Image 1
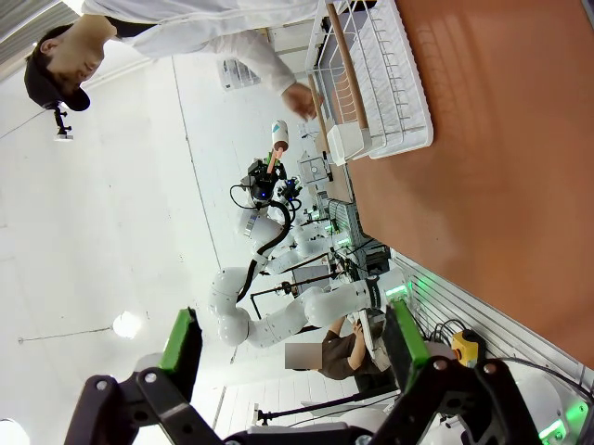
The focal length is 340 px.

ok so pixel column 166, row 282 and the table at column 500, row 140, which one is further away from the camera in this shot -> pixel column 166, row 282
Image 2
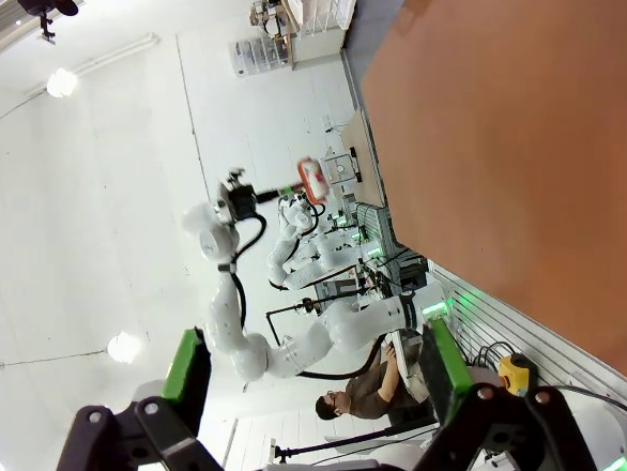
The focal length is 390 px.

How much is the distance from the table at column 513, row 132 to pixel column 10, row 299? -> 448 centimeters
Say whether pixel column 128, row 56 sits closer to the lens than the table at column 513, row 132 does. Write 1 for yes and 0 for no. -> 0
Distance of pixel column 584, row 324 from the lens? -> 37 centimeters
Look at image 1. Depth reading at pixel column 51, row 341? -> 321 centimeters
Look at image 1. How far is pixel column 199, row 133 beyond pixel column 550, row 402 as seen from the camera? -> 315 centimeters
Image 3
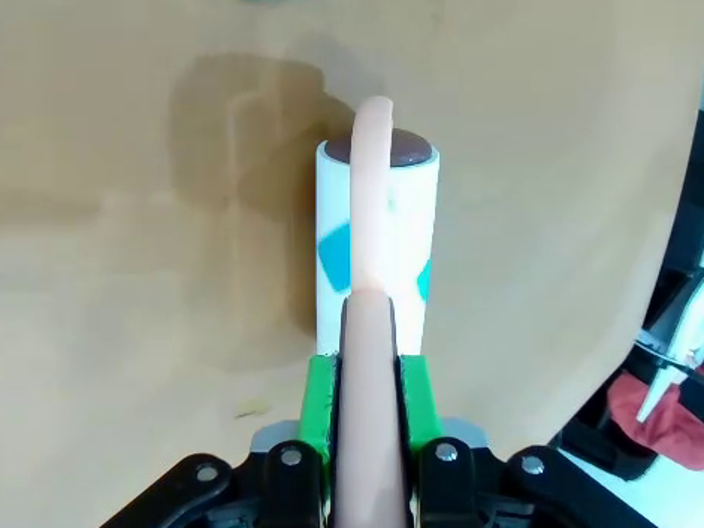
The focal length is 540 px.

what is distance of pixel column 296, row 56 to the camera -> 18 centimeters
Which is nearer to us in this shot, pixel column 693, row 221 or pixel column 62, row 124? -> pixel column 62, row 124
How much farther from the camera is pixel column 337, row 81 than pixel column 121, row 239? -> 3 centimeters
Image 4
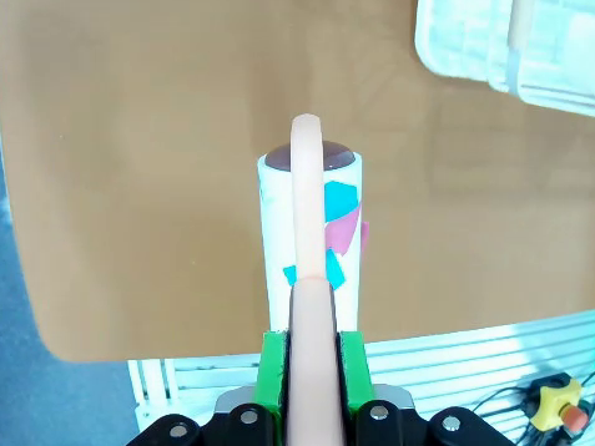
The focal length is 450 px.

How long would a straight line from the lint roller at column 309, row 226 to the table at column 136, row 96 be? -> 25 centimeters
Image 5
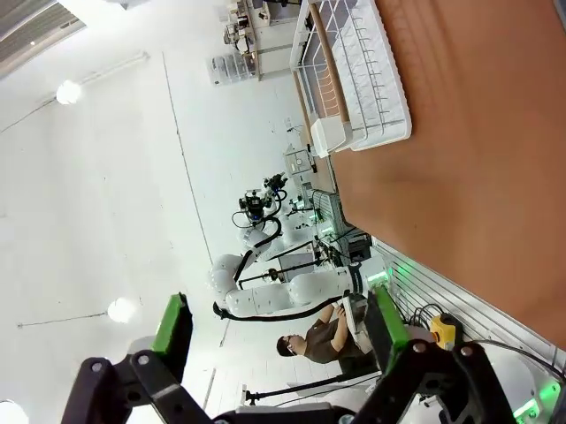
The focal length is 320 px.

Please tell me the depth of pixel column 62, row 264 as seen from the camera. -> 332 centimeters
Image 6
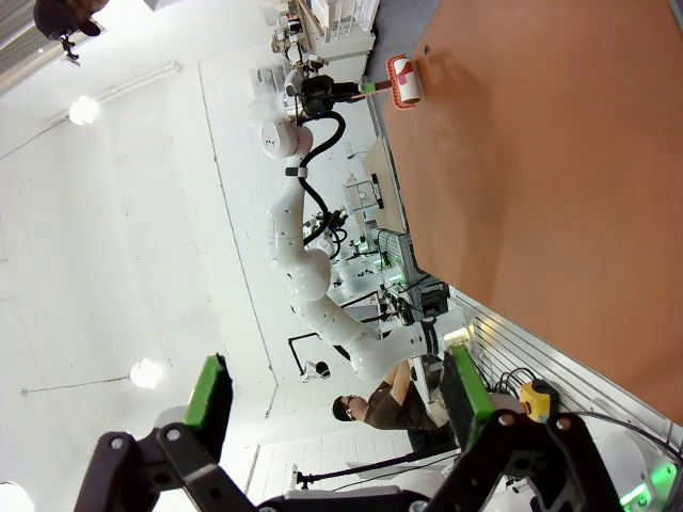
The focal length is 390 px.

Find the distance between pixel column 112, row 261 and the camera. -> 343 centimeters
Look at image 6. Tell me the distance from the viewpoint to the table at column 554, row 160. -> 41 centimeters
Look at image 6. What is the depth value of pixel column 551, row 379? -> 68 centimeters
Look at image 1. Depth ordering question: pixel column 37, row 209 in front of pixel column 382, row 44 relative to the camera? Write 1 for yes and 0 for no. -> 0
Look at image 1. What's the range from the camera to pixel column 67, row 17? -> 249 centimeters
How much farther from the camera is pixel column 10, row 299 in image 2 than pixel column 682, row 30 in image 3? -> 272 centimeters
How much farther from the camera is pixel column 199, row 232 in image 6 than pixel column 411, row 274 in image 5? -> 262 centimeters
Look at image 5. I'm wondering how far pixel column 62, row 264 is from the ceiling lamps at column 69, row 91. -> 219 centimeters
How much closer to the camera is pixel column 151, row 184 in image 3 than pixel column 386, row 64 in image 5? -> 41 centimeters
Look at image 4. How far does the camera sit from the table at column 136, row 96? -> 34 centimeters
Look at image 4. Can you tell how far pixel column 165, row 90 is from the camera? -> 35 centimeters
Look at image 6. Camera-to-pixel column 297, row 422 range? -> 344 centimeters
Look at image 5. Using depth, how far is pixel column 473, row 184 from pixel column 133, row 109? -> 383 centimeters
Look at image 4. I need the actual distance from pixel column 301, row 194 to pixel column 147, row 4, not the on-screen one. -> 27 centimeters
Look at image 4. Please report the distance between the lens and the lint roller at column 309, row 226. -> 16 centimeters
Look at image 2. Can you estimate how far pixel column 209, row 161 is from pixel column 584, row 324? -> 361 centimeters
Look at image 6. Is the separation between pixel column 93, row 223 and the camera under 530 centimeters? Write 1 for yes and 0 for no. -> 1
